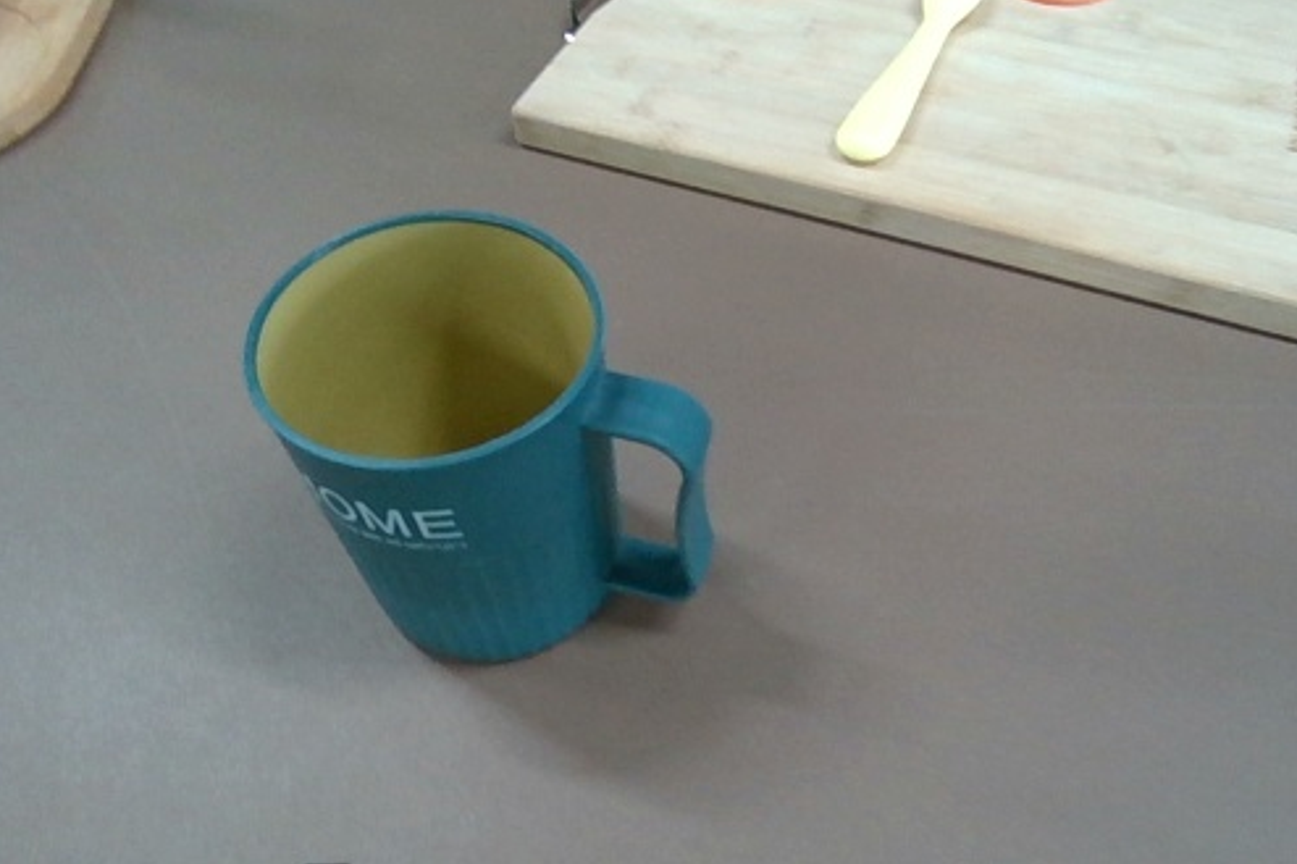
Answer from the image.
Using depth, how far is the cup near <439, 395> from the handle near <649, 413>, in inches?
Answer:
Approximately 3.7 in.
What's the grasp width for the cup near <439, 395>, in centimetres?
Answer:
Around 7.6 cm, I'd say.
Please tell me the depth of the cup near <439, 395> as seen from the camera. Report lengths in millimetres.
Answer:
Roughly 300 mm from the viewpoint.
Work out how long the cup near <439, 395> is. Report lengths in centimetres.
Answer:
I'd say 11.8 cm.
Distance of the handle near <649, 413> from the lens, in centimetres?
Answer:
The camera is 23.7 cm from the handle near <649, 413>.
